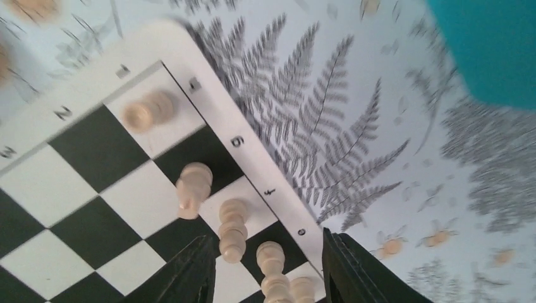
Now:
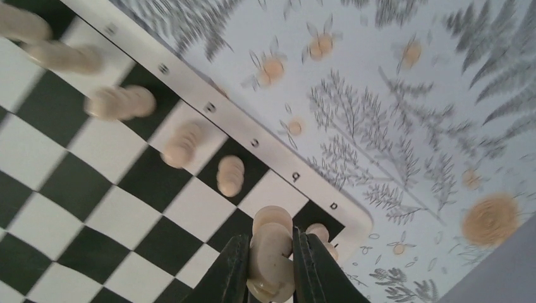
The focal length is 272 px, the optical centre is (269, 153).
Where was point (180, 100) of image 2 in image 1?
[305, 258]
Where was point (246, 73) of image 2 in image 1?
[369, 247]
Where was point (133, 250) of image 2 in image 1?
out of view
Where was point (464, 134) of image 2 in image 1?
out of view
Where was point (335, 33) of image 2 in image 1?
[452, 231]
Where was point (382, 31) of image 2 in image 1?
[489, 236]
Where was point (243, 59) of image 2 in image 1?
[371, 235]
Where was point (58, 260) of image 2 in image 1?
out of view
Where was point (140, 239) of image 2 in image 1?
out of view
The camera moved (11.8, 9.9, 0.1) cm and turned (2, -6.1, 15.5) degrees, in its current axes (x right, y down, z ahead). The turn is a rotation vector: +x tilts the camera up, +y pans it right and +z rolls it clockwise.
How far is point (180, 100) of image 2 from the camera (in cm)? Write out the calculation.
Match in image 1: (305, 258)
Lens distortion: small
Corrected for the turn = (305, 258) rotated by (-2, 6.1, -15.5) degrees = (365, 254)
Shift in x = 365 − 180 = 185 px
Pixels from centre = 365 − 269 = 96 px
Depth = (focal length × move right − pixels from centre × move ahead) ÷ shift = (272 × 11.8 − 96 × 0.1) ÷ 185 = (3209.6 − 9.6) ÷ 185 = 3200 ÷ 185 = 17.3 cm
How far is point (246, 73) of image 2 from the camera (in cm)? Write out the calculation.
Match in image 1: (369, 247)
Lens distortion: small
Corrected for the turn = (369, 247) rotated by (-2, 6.1, -15.5) degrees = (429, 227)
Shift in x = 429 − 246 = 183 px
Pixels from centre = 429 − 269 = 160 px
Depth = (focal length × move right − pixels from centre × move ahead) ÷ shift = (272 × 11.8 − 160 × 0.1) ÷ 183 = (3209.6 − 16) ÷ 183 = 3193.6 ÷ 183 = 17.5 cm
